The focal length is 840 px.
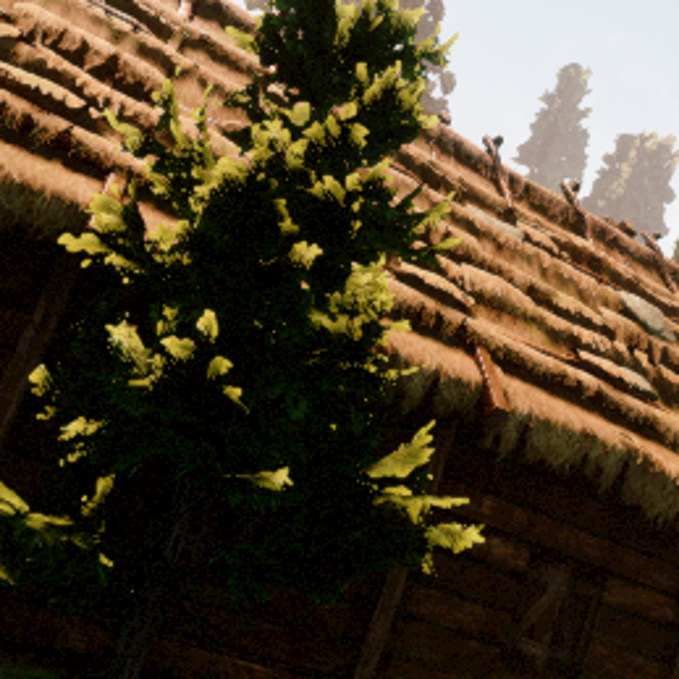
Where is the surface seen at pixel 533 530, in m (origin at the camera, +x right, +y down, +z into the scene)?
(2.17, 2.07, 9.15)

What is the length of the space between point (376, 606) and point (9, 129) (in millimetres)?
5593

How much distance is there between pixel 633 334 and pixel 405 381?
4744 mm

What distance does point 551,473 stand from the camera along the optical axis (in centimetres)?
929

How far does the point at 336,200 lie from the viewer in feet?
15.1

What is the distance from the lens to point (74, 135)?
25.0 ft

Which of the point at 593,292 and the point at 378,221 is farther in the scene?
the point at 593,292

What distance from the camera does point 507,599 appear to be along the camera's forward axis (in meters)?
9.05

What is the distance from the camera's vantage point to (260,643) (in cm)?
808

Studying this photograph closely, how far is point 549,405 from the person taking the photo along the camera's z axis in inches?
356

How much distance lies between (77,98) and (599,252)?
26.9 feet

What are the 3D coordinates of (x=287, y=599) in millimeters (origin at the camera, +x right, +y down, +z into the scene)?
(-446, 2433, 8176)

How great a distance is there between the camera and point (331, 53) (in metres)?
6.05

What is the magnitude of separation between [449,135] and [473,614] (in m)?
7.24

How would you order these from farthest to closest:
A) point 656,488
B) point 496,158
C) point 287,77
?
1. point 496,158
2. point 656,488
3. point 287,77

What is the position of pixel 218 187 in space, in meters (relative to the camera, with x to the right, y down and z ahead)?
(-0.61, -0.82, 4.47)

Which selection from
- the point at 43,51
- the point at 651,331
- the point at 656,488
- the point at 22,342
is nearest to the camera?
the point at 22,342

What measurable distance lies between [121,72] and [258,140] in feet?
15.2

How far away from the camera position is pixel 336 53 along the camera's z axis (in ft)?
20.0

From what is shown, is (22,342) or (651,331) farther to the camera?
(651,331)

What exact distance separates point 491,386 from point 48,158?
4642 millimetres

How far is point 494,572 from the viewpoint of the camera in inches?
354

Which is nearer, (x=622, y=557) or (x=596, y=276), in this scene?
(x=622, y=557)
